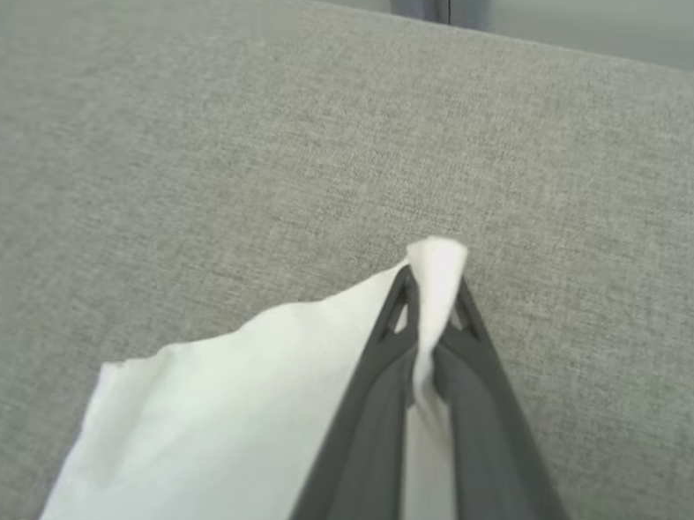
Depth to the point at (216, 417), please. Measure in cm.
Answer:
About 12.1 cm
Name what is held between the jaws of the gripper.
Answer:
White fabric
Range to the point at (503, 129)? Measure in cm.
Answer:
About 14.7 cm
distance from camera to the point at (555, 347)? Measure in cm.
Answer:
About 11.9 cm
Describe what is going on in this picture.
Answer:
A dark gray gripper is pinching the edge of a piece of white fabric. Behind it is a plain gray woven surface, with a paler area beyond its edge at the top of the view.
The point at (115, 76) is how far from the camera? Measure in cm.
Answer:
About 18.2 cm
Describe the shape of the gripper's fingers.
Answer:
They are long and taper toward narrow tips.
